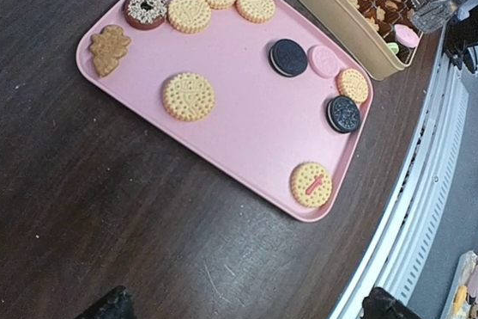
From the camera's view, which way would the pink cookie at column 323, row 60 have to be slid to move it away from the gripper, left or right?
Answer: right
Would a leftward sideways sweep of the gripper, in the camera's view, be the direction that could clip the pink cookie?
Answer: no
